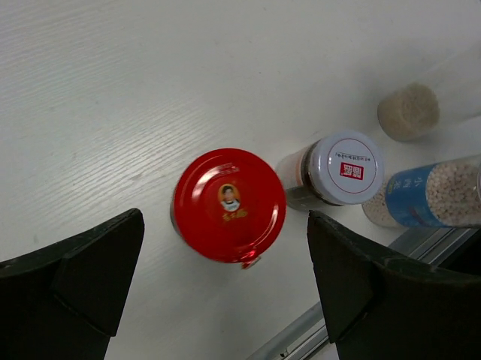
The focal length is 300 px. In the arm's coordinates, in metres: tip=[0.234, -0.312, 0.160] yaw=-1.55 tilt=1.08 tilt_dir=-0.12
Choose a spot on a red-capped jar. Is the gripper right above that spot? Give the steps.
Red-capped jar: pixel (228, 209)
Where the gripper would land: (219, 217)
Offset right in the image ≈ 0.004 m
Offset up in the image ≈ 0.005 m
Image right, in the arm's axes = (cos(yaw), sin(yaw)) = (cos(-1.55), sin(-1.55)) = (0.021, -1.000)
Image up, in the arm's axes = (-sin(yaw), cos(yaw)) = (1.000, 0.021)
Move = offset right · image right + offset up · image up = 0.004 · (0.021, -1.000) + 0.005 · (1.000, 0.021) = (0.005, -0.004) m
Target = tip + move = (0.234, -0.312) + (0.005, -0.004) = (0.239, -0.316) m
Length of the move = √(0.005² + (-0.004)²) = 0.006 m
Lined up (within 0.02 m)? 0.006 < 0.02, so yes
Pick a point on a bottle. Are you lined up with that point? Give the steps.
Bottle: pixel (443, 97)
Where the gripper would land: (219, 217)
Offset right in the image ≈ 0.220 m
Offset up in the image ≈ 0.118 m
Image right, in the arm's axes = (cos(yaw), sin(yaw)) = (cos(-1.55), sin(-1.55)) = (0.021, -1.000)
Image up, in the arm's axes = (-sin(yaw), cos(yaw)) = (1.000, 0.021)
Move = offset right · image right + offset up · image up = 0.220 · (0.021, -1.000) + 0.118 · (1.000, 0.021) = (0.123, -0.218) m
Target = tip + move = (0.234, -0.312) + (0.123, -0.218) = (0.357, -0.530) m
Length of the move = √(0.123² + (-0.218)²) = 0.250 m
Lined up (within 0.02 m)? 0.250 ≥ 0.02, so no
